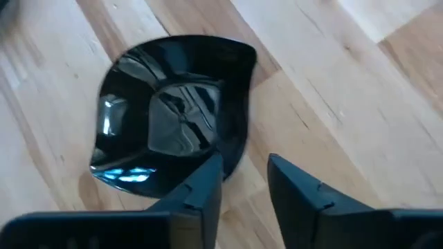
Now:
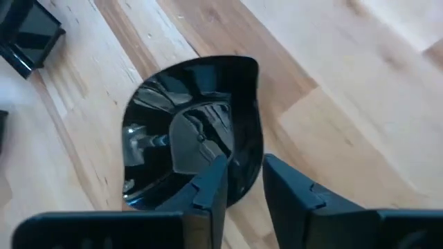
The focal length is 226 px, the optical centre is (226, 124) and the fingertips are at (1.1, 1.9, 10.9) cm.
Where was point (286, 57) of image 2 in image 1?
[254, 39]
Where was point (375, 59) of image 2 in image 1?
[335, 47]
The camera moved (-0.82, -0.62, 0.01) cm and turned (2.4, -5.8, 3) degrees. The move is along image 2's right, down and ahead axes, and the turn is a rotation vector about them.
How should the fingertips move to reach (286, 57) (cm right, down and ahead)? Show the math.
In image 1: (254, 39)
Lens distortion: small, but there's too little parallax to triangulate reliably
Depth ≈ 13.1 cm
Right of the camera = (x - centre x) × depth / focal length = (286 - 226) × 13.1 / 226 = 3.5 cm
Down from the camera = (y - centre y) × depth / focal length = (57 - 124) × 13.1 / 226 = -3.9 cm
Offset = (right, down, depth) - fingertips = (3.5, -3.9, 13.1) - (1.1, 1.9, 10.9) = (2.4, -5.8, 2.2) cm
Between the fingers? no
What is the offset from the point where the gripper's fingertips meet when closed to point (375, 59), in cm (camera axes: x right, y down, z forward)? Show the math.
In image 1: (335, 47)
Lens distortion: small, but there's too little parallax to triangulate reliably
Depth ≈ 11.5 cm
Right of the camera ≈ 7.7 cm
Down from the camera ≈ -3.4 cm
Offset = (right, down, depth) - fingertips = (7.7, -3.4, 11.5) - (1.1, 1.9, 10.9) = (6.6, -5.3, 0.6) cm
Between the fingers? no
